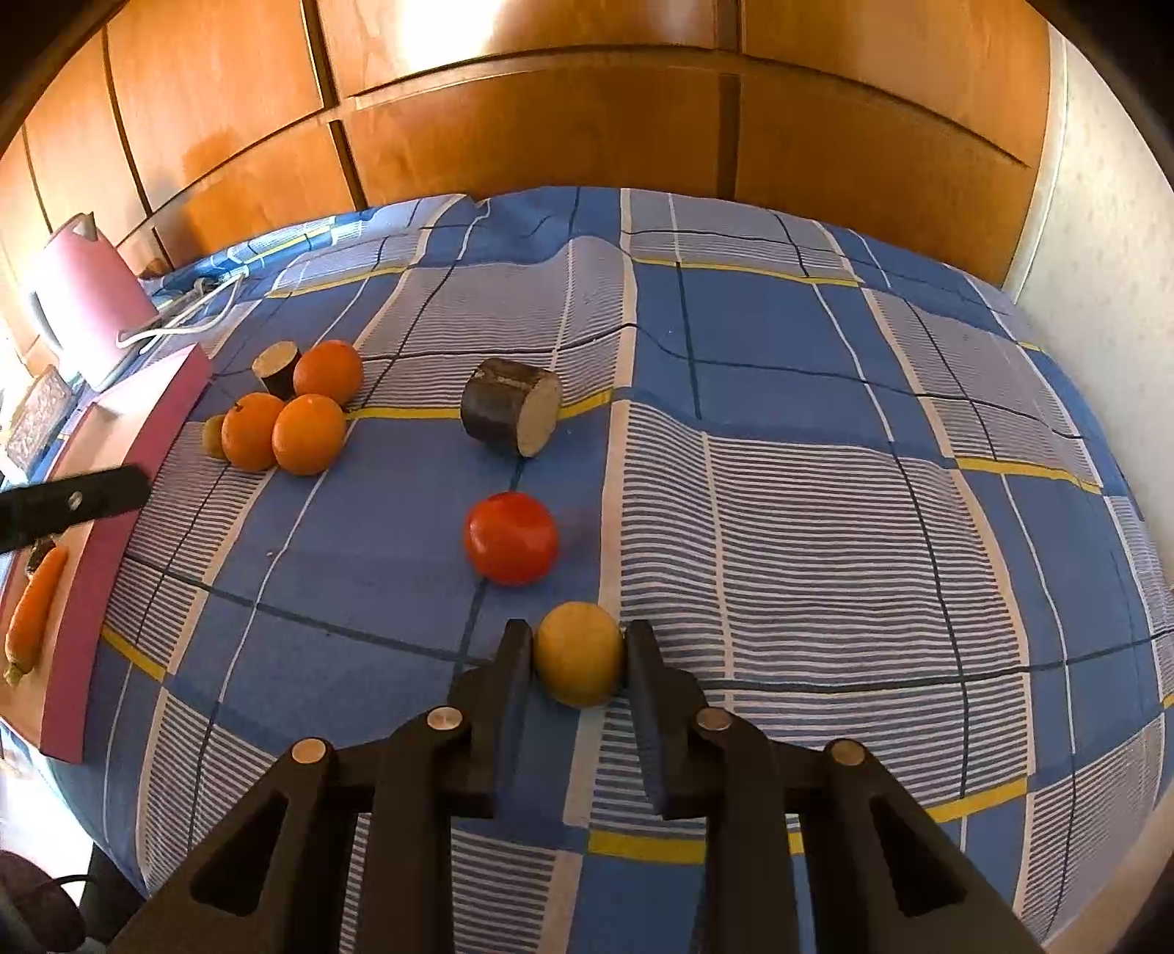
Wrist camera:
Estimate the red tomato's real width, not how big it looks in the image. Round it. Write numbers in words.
three centimetres
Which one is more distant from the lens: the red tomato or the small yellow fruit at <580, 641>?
the red tomato
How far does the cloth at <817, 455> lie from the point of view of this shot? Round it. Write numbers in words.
seventeen centimetres
